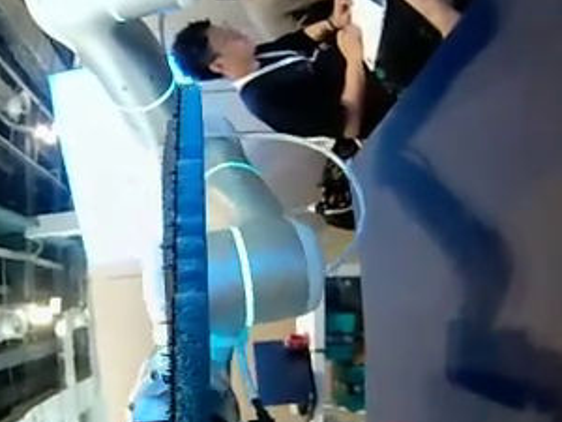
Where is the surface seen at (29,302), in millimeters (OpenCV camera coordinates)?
(-4069, 1344, 5374)

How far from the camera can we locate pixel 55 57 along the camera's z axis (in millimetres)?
6077

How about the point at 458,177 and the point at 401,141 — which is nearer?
the point at 458,177

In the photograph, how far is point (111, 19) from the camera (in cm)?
36.4

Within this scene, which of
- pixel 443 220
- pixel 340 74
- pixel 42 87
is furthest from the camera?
pixel 42 87

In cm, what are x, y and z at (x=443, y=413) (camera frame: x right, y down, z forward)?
(29.2, 31.6, 57.1)

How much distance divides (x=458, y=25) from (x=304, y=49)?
1.029 metres

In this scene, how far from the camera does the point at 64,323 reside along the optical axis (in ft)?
19.729

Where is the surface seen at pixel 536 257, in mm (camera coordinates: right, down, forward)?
(313, 33, 407)

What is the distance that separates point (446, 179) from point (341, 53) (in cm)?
89.8

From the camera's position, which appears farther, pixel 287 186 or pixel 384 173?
pixel 287 186

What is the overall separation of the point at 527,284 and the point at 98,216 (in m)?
1.890

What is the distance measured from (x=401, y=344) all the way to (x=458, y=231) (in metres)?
0.299

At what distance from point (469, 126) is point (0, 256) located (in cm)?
635.1

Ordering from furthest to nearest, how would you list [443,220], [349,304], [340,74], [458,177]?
[349,304], [340,74], [443,220], [458,177]

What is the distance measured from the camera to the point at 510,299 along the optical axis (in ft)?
1.480

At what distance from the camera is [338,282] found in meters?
1.806

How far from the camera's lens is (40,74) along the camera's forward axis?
227.66 inches

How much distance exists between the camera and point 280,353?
5.731 feet

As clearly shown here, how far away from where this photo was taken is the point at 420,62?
45.56 inches

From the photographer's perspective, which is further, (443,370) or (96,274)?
(96,274)

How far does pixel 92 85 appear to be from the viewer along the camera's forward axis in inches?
62.98

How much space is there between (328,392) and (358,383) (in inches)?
6.91
